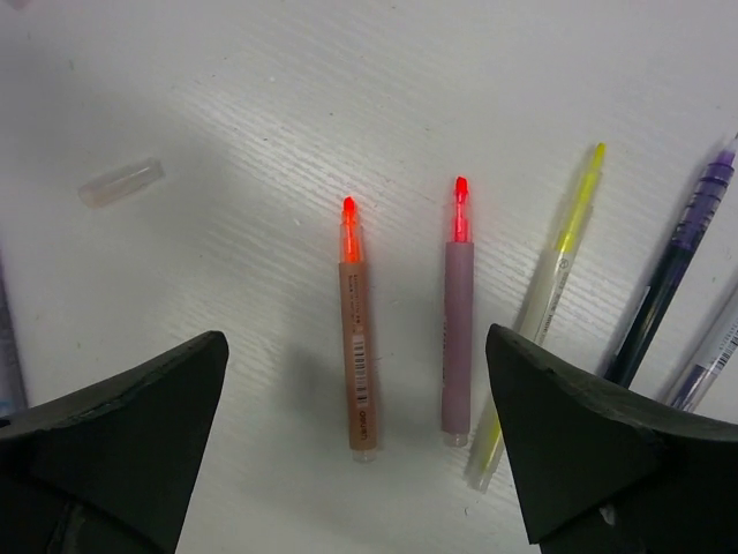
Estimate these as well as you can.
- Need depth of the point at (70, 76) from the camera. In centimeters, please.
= 18.9
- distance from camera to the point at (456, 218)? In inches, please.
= 6.9
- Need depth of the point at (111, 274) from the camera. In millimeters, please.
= 192
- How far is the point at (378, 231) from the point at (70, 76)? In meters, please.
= 0.145
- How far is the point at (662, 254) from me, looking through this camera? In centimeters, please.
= 17.6
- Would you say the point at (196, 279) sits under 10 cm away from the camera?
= No.
